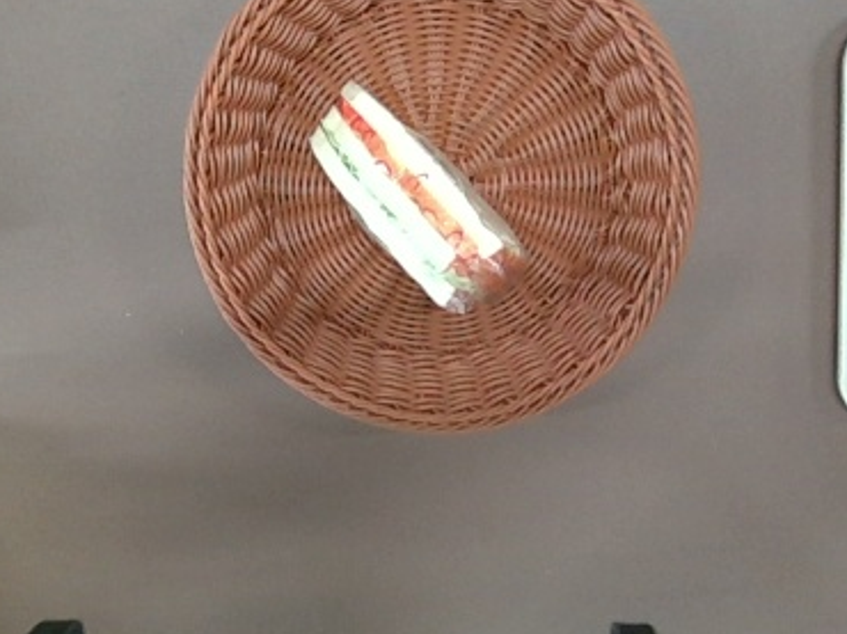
What is the position of the sandwich in centimetres, measured from the camera along the axes x right, y forward, z up? (-0.5, 46.5, 8.2)
